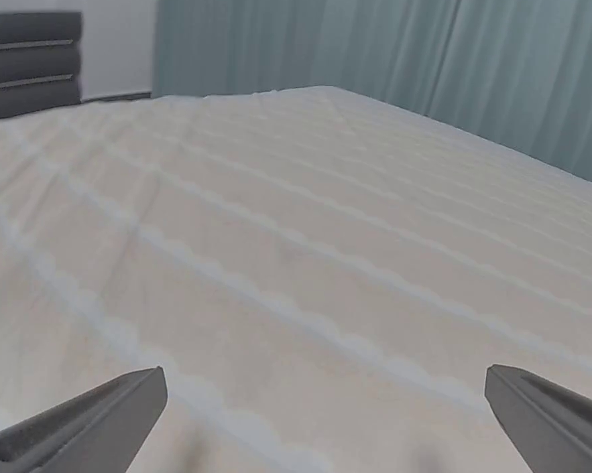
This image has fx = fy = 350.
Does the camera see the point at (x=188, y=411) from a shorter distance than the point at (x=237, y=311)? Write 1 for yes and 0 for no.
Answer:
1
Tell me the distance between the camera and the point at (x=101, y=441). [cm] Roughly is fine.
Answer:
~7 cm
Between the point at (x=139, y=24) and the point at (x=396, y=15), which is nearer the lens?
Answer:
The point at (x=396, y=15)
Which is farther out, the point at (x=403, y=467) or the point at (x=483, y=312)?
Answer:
The point at (x=483, y=312)
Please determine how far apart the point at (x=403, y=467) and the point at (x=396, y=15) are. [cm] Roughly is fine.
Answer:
~140 cm
